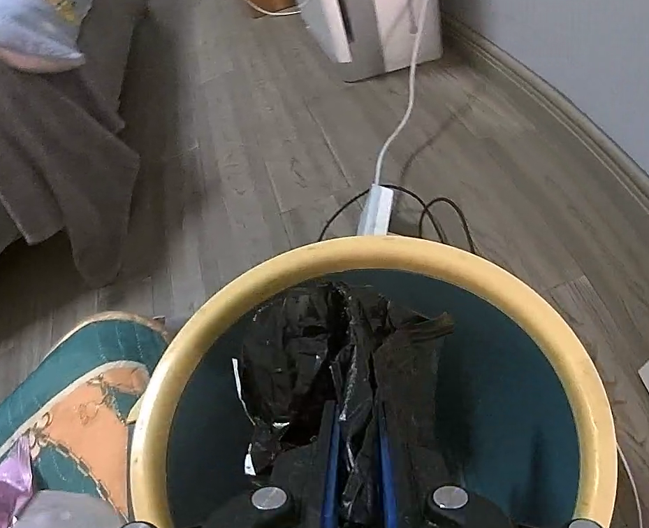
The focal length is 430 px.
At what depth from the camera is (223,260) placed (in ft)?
2.14

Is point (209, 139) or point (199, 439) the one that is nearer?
point (199, 439)

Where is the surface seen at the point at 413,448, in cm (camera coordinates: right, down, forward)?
(2.0, 4.1, 8.7)

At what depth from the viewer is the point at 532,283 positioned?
1.660 ft

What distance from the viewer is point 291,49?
40.96 inches

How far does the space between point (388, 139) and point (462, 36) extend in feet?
1.13

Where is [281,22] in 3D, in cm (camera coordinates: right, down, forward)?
(-14.4, -75.3, 118.4)

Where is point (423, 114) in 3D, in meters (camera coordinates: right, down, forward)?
(0.178, -0.281, 0.750)

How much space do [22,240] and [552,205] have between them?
1.12 meters

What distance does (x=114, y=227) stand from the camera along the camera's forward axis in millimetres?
716

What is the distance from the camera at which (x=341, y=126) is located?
778 mm

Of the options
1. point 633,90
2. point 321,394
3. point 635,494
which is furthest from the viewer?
point 633,90

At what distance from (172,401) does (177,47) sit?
56.16 inches

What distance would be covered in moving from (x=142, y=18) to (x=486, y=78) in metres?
1.61

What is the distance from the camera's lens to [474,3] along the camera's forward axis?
0.72 meters

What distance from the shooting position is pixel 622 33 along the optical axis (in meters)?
0.40

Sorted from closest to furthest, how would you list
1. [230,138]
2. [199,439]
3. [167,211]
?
[199,439] < [167,211] < [230,138]

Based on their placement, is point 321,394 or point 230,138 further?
point 230,138

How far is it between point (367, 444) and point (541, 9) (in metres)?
0.72

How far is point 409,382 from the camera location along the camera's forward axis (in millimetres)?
114

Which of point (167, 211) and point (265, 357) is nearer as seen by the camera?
point (265, 357)

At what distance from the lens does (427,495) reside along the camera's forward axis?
0.07 meters

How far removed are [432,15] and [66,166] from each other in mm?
745
